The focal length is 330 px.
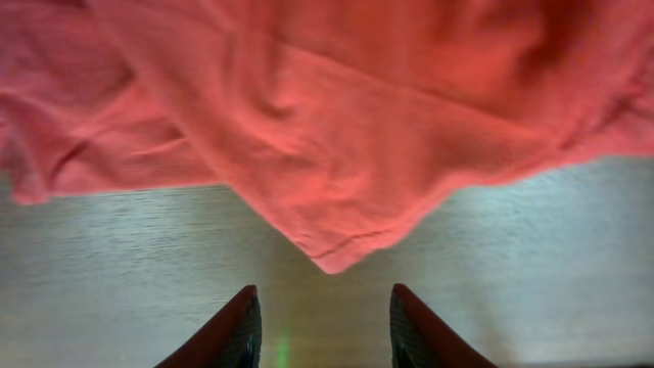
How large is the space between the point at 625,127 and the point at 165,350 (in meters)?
0.340

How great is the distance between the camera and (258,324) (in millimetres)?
92

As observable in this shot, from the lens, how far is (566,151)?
0.522 ft

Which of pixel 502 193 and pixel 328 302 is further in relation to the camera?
pixel 328 302

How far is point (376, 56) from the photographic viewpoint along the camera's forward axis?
13.2 centimetres

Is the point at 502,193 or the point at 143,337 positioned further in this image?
the point at 143,337

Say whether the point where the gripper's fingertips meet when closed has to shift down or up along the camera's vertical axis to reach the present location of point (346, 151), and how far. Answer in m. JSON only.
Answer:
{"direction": "up", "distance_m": 0.049}

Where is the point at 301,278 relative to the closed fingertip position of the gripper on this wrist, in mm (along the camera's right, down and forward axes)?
(-17, 30, 131)

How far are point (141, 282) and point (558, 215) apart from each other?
27.3 cm

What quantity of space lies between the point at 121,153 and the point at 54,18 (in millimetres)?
61

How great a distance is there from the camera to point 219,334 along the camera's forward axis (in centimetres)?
6.6

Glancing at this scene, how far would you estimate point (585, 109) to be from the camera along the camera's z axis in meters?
0.143

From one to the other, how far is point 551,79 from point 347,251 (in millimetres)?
136

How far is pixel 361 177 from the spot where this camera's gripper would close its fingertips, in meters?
0.083

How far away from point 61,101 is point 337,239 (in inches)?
5.76

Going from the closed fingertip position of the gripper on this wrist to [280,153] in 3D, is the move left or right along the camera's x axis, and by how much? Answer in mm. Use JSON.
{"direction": "left", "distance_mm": 22}

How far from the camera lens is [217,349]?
2.41 inches

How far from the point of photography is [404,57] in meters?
0.132

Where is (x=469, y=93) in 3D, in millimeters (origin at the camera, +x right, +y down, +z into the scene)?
(60, -38, 140)

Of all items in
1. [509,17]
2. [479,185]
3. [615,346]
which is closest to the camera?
[509,17]

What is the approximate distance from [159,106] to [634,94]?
8.04 inches

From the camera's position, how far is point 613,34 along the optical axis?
0.425 ft

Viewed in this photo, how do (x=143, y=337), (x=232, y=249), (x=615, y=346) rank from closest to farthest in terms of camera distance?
(x=232, y=249), (x=143, y=337), (x=615, y=346)

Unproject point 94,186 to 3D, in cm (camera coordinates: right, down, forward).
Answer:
(-11.9, 0.1, 16.7)

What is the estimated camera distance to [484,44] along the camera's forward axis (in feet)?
0.426

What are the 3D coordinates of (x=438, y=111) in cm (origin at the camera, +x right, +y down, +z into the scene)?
(4.8, -3.2, 14.5)

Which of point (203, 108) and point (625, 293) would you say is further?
point (625, 293)
